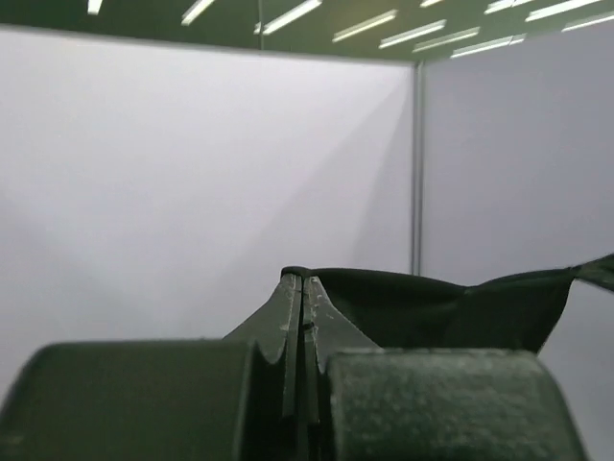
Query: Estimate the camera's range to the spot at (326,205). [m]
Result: I'd say 1.007 meters.
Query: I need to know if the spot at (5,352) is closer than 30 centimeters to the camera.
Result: No
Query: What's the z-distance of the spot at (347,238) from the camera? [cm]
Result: The spot at (347,238) sits about 107.3 centimeters away.
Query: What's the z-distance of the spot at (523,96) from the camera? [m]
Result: That's 0.878 meters.
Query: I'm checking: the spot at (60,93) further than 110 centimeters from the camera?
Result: No
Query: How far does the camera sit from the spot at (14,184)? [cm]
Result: It's about 64.3 centimeters away.
